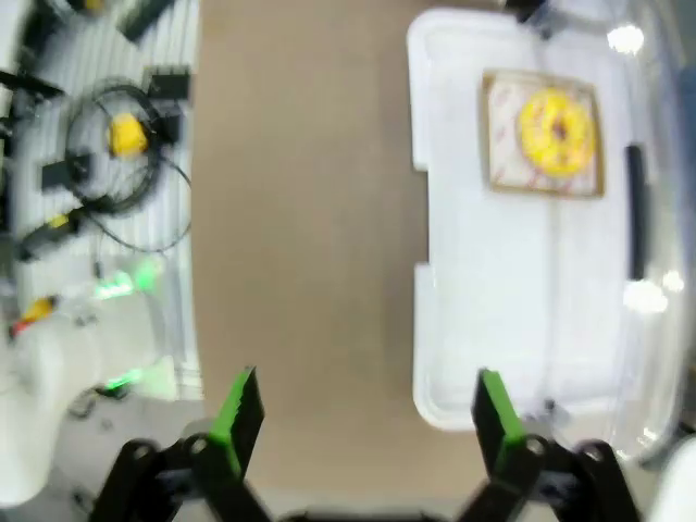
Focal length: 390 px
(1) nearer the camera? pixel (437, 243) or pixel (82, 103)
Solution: pixel (437, 243)
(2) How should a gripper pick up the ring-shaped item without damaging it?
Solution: Close the fingers gently on its outer sides and lift it slowly, in case it is soft.
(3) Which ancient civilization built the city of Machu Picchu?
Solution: The Inca civilization built Machu Picchu.
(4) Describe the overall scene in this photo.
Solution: A gripper with green-tipped black fingers reaches over a brown work surface. On the right is a white and clear plastic container with a yellow donut in a small square holder inside it. On the left are black cables and part of a white machine with green lights.
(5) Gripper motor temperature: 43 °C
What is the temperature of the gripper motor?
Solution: 43 °C
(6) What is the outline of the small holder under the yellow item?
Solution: Roughly square
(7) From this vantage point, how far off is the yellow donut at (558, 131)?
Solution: roughly 0.37 meters
